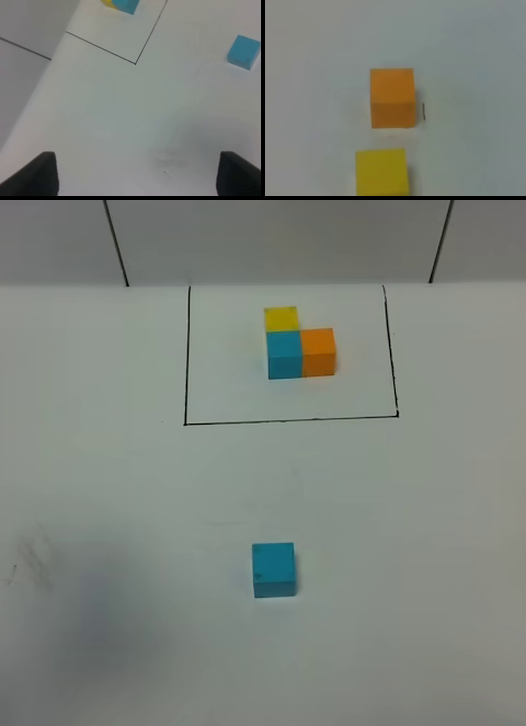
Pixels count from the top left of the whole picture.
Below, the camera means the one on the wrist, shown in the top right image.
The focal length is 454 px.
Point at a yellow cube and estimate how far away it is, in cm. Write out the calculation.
Pixel: (382, 181)
Edges: (356, 184), (408, 181)
Span in the image = sqrt((408 - 356)^2 + (184 - 181)^2) = 52 px
Real span ≈ 3.9 cm
Depth = focal length * real span / span in the image = 454 * 3.9 / 52 = 34.0 cm
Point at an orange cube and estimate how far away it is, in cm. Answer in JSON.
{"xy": [392, 98], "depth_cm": 39.4}
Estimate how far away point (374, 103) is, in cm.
39.1
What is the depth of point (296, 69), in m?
0.454
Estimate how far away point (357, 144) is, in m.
0.407
